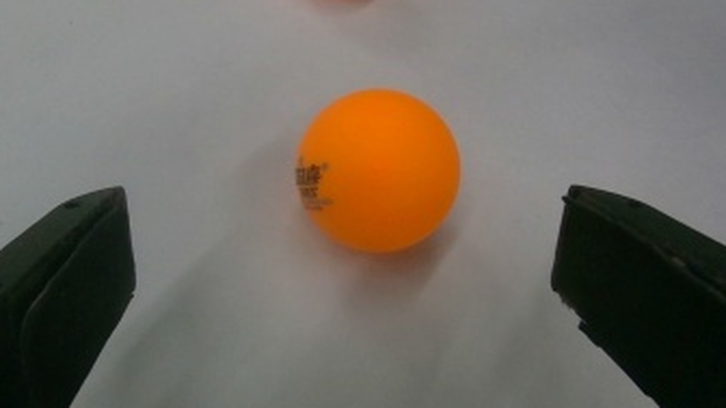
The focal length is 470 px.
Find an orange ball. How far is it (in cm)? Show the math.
Position in the image: (379, 158)
Edge pixels: (297, 170), (459, 170)
Span in pixels = 459 - 297 = 162 px
Actual span ~ 3.7 cm
Distance from the camera = focal length * actual span / span in pixels = 470 * 3.7 / 162 = 10.7 cm
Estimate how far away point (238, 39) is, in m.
0.176
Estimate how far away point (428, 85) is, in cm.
16.8
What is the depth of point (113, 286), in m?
0.081
